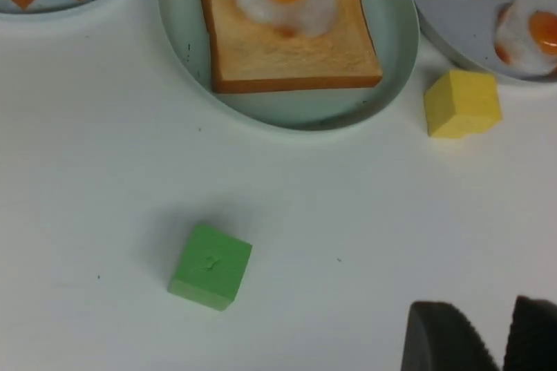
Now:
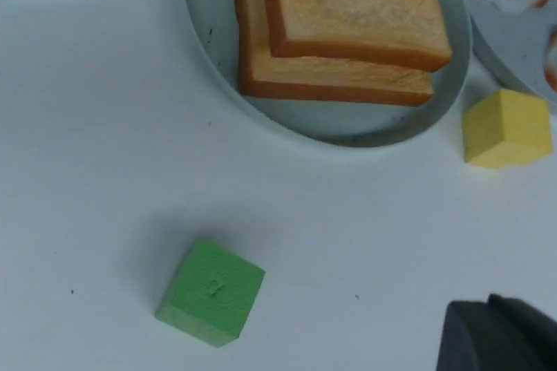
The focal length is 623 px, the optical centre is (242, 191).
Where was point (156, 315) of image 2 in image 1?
[168, 289]
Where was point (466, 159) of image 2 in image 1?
[429, 132]
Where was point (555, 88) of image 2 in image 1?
[506, 61]
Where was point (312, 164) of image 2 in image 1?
[288, 151]
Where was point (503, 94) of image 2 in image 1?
[452, 74]
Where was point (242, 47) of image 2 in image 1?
[218, 57]
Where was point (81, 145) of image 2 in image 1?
[89, 154]
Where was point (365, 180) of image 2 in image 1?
[336, 160]
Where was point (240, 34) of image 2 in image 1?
[215, 46]
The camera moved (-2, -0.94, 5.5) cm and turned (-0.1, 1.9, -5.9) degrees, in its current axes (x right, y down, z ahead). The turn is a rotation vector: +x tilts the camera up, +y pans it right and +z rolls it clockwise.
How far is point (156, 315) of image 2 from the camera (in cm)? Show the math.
Same point in image 1: (168, 289)
Lens distortion: small
Corrected for the turn = (168, 289) rotated by (0.1, -1.9, 5.9) degrees = (137, 279)
Disparity in y = 279 - 315 = -36 px
Pixels from centre = 279 - 191 = 88 px
Depth = (focal length * move down - pixels from centre * move ahead) / disparity = (623 * (-0.94) - 88 * 5.5) / (-36) = (-585.62 - 484) / (-36) = -1069.62 / (-36) = 29.7 cm
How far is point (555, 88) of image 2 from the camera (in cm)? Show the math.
Same point in image 1: (506, 61)
Lens distortion: small
Corrected for the turn = (506, 61) rotated by (0.1, -1.9, 5.9) degrees = (494, 88)
Disparity in x = 494 - 555 = -61 px
Pixels from centre = 494 - 242 = 252 px
Depth = (focal length * move right - pixels from centre * move ahead) / disparity = (623 * (-2) - 252 * 5.5) / (-61) = (-1246 - 1386) / (-61) = -2632 / (-61) = 43.1 cm
